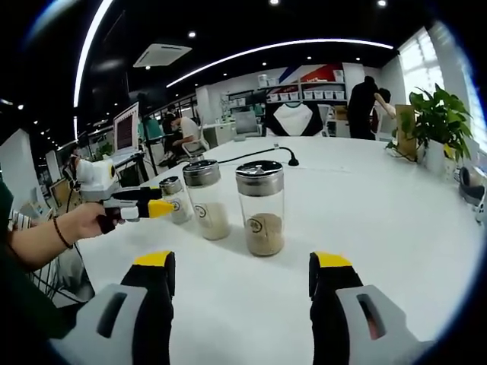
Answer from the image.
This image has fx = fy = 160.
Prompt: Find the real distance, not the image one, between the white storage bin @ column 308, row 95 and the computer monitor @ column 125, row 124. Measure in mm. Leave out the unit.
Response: 4766

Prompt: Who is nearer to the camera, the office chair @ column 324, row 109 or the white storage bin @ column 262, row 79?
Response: office chair

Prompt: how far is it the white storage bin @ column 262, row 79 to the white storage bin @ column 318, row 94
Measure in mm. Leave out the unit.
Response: 1862

